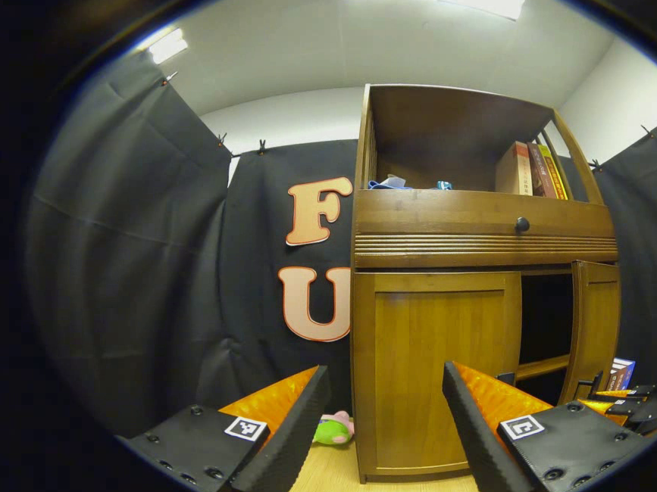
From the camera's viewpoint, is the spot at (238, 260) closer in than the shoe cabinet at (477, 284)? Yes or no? No.
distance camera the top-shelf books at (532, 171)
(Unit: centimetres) About 46.9cm.
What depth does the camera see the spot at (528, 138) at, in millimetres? About 560mm.
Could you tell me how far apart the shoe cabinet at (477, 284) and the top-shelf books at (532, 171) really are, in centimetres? About 48.4cm.
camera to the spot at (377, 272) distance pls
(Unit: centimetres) About 35.7cm.
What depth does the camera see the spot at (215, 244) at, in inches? About 36.2in.
